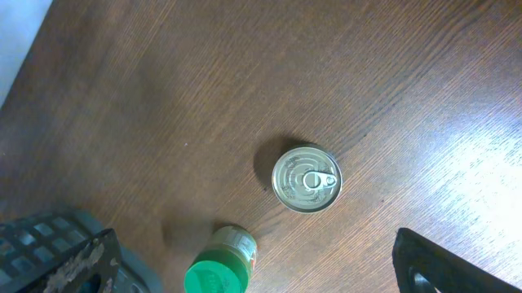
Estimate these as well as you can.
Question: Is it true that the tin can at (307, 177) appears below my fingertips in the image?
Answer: No.

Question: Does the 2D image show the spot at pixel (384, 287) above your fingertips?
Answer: No.

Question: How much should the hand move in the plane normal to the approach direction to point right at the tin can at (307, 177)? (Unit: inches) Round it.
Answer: Right by 2 inches, down by 3 inches.

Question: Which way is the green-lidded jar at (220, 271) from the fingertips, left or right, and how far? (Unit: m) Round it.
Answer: Left by 0.04 metres.

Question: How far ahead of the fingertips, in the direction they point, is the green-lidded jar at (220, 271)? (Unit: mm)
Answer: Approximately 122 millimetres.

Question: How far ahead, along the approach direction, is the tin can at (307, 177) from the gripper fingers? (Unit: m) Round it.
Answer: Approximately 0.18 metres.

